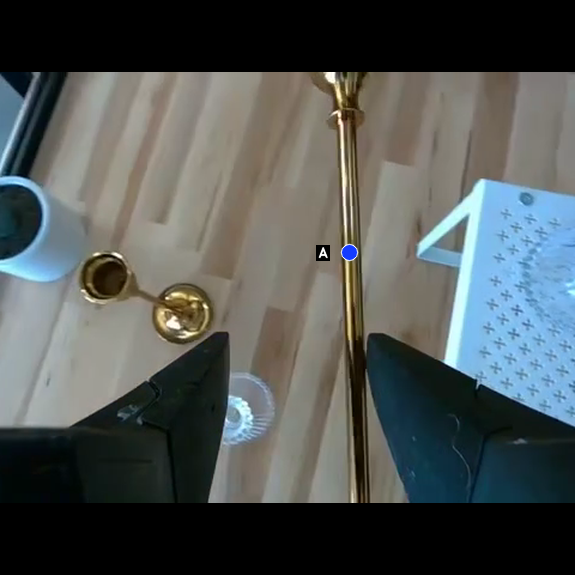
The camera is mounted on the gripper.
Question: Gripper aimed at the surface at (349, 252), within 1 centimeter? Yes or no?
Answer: No

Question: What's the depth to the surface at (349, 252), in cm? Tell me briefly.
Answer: Its depth is about 11.4 centimeters.

